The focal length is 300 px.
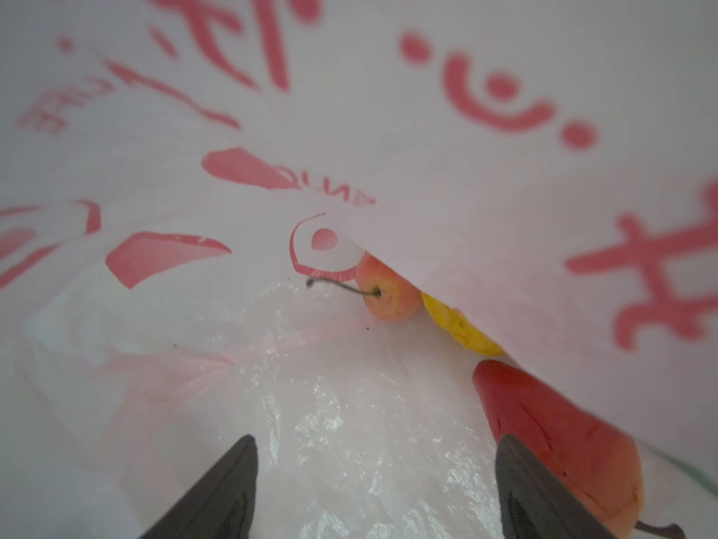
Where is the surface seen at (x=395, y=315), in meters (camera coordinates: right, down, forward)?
(0.022, 0.027, 0.181)

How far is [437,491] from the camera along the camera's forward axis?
156 millimetres

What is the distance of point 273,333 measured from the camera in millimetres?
206

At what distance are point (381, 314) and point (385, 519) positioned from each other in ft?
0.34

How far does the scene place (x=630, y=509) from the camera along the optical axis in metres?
0.12

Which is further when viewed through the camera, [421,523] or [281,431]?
[281,431]

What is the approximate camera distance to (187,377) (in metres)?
0.22

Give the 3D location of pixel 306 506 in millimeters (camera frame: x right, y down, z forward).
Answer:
(-30, 129, 172)

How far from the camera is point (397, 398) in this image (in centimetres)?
17.5

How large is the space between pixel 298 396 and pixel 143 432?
12.4cm

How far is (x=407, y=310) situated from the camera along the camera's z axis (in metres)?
0.18

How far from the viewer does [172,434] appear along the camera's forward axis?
20.9 centimetres

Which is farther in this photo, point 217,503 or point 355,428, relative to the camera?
point 355,428

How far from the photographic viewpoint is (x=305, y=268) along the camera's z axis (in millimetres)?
212

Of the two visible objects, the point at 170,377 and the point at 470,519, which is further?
the point at 170,377

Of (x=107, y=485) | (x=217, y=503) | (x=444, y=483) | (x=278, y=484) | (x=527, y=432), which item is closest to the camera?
(x=217, y=503)

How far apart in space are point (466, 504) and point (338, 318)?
0.12 m

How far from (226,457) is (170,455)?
171 mm

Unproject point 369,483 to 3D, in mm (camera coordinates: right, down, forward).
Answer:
(6, 113, 166)

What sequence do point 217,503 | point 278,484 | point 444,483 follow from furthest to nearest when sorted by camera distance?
point 278,484 → point 444,483 → point 217,503

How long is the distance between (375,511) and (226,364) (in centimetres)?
12.9

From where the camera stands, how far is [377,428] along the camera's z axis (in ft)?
0.57

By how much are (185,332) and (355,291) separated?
134 millimetres
